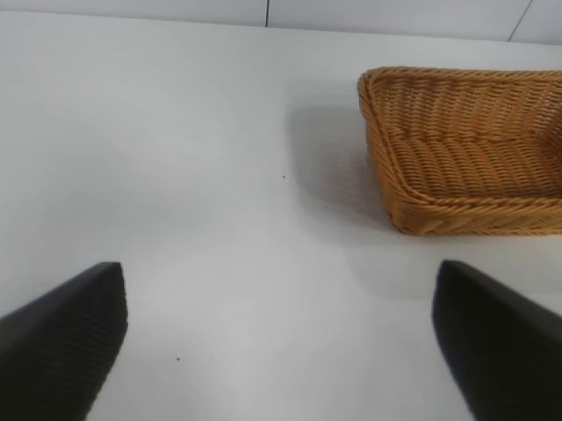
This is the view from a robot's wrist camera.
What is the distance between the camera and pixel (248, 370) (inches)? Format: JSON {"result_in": 13.7}
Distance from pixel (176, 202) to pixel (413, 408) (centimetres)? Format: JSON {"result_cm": 27.9}
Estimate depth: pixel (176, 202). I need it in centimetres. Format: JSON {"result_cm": 45.4}
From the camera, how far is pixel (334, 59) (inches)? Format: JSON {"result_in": 25.5}
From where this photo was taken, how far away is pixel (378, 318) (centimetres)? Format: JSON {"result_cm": 39.0}
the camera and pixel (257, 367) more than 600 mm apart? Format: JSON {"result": false}
